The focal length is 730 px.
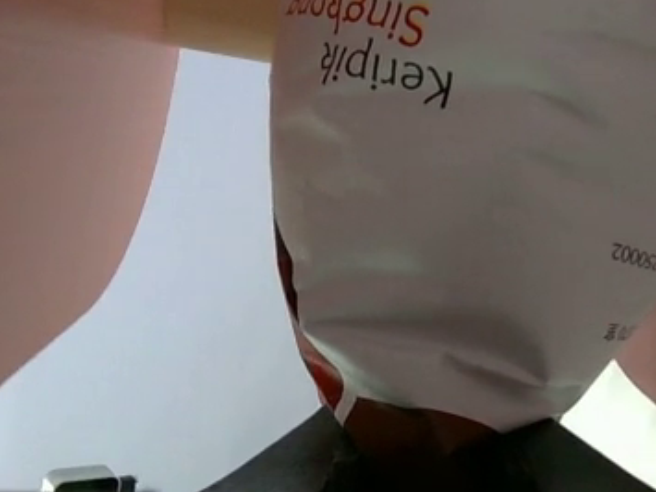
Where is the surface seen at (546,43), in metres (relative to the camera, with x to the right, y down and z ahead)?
(0.028, -0.026, 0.090)

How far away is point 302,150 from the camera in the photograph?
101mm

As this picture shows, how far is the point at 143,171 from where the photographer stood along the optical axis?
9.22 inches

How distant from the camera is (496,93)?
92 millimetres

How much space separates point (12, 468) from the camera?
2.439ft

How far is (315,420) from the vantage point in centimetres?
10.8

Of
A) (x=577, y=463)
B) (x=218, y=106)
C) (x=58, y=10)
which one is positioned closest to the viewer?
(x=577, y=463)

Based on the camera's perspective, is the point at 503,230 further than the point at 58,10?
No

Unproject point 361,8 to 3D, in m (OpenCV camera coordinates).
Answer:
(0.005, -0.031, 0.095)

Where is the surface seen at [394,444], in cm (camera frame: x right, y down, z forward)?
(0.9, 2.8, 9.9)

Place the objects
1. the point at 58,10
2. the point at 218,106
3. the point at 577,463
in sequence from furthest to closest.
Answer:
the point at 218,106
the point at 58,10
the point at 577,463

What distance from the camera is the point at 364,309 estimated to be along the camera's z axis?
0.319ft

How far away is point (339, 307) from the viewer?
9.8 centimetres

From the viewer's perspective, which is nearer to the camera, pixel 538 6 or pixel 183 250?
pixel 538 6

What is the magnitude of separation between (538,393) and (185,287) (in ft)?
2.08

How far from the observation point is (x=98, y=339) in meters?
0.72

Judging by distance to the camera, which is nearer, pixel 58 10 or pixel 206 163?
pixel 58 10

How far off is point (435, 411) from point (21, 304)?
0.307 ft

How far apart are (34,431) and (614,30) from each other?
75.0 centimetres

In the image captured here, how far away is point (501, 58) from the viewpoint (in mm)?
92

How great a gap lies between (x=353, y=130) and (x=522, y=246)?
27 millimetres

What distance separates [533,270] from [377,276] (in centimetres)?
2.1
